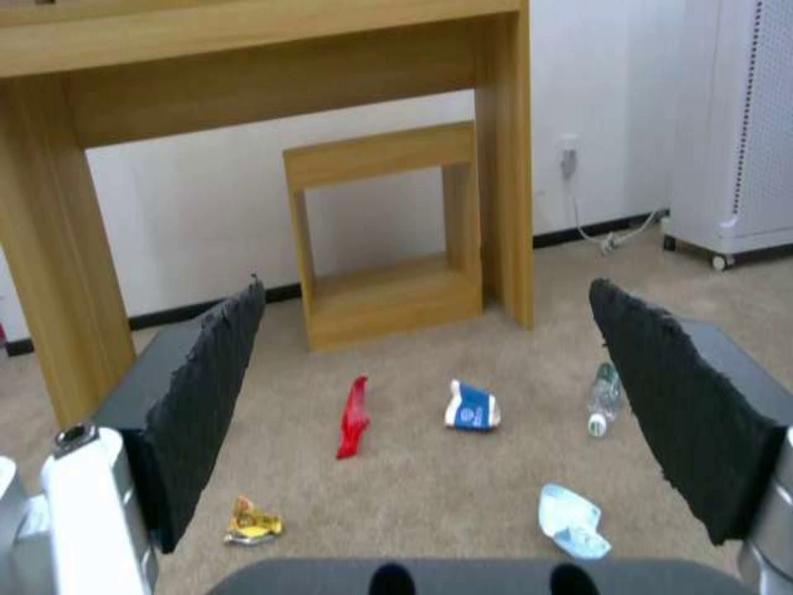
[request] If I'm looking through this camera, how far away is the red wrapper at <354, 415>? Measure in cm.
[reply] 91.7 cm from the camera.
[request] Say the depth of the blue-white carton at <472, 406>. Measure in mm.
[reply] Looks like 858 mm.
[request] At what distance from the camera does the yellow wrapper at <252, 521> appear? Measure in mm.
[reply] Roughly 701 mm.
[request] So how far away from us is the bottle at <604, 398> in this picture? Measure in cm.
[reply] The depth is 82.6 cm.
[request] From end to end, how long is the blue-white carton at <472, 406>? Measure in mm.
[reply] Roughly 115 mm at its longest.
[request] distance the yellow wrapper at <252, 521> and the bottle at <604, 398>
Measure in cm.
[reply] Roughly 72.0 cm.
